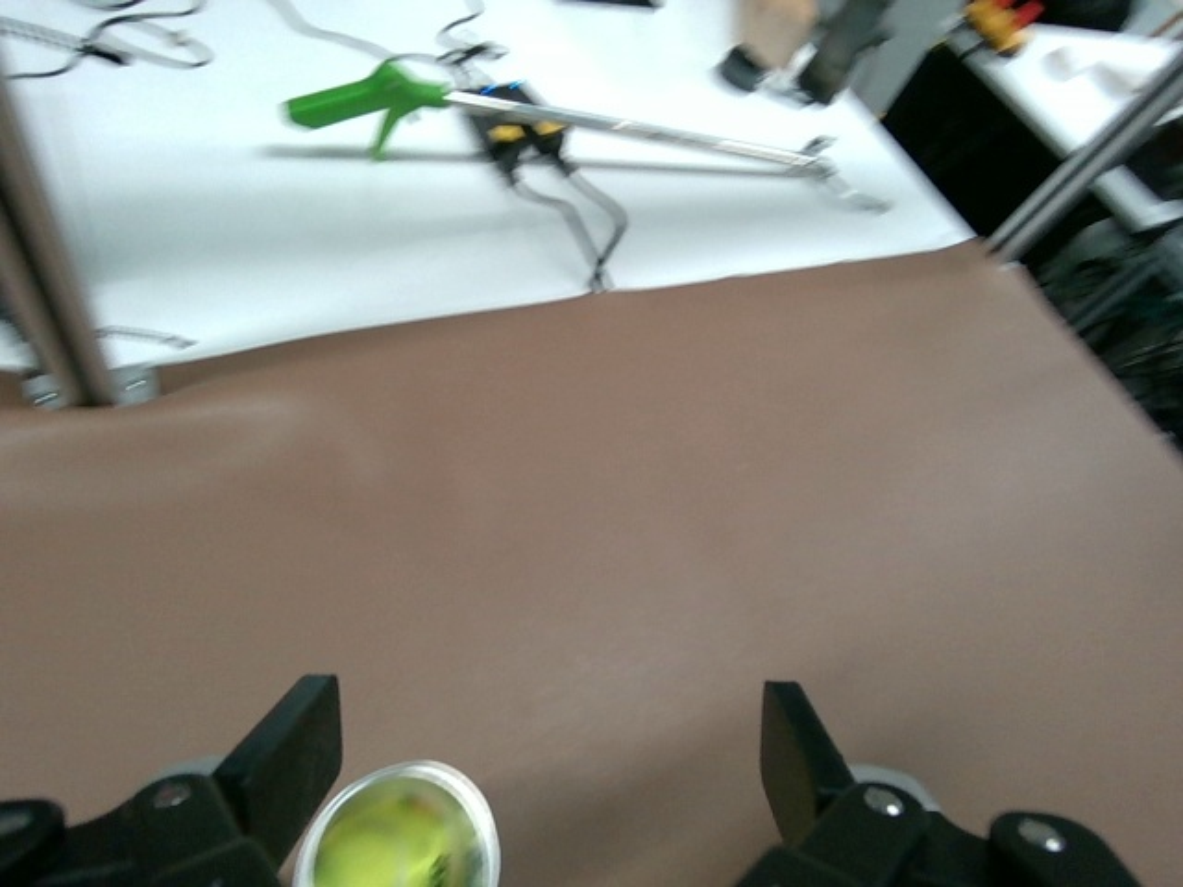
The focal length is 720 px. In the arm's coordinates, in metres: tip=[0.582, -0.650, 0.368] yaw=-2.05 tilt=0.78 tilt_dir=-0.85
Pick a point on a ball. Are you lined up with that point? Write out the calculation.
Ball: pixel (378, 854)
Spot straight below the gripper: (433, 835)
Error right in the picture ≈ -0.022 m
Error up in the picture ≈ -0.008 m
Picture right, in the arm's axes = (cos(yaw), sin(yaw)) = (cos(-2.05), sin(-2.05)) = (-0.461, -0.887)
Picture up, in the arm's axes = (-sin(yaw), cos(yaw)) = (0.887, -0.461)
Move = error right * picture right + error up * picture up = -0.022 * (-0.461, -0.887) + (-0.008) * (0.887, -0.461) = (0.003, 0.023) m
New position = tip + move = (0.582, -0.650) + (0.003, 0.023) = (0.585, -0.627) m
Distance to move = sqrt(0.003^2 + 0.023^2) = 0.023 m
Lined up (within 0.02 m)? 0.023 >= 0.02, so no
